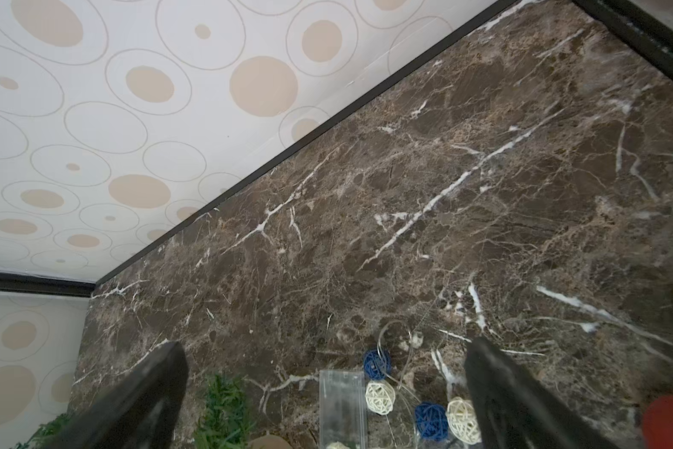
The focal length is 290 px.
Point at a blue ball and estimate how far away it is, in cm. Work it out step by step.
Position in the image: (431, 415)
Edges: (415, 423), (446, 419)
Size in pixels = sqrt((446 - 415)**2 + (423 - 419)**2) = 31 px
Physical size ~ 2.8 cm
Distance = focal length * physical size / size in pixels = 290 * 2.8 / 31 = 26.2 cm
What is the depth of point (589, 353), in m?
0.230
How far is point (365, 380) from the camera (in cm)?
31.4
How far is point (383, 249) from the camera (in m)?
0.355
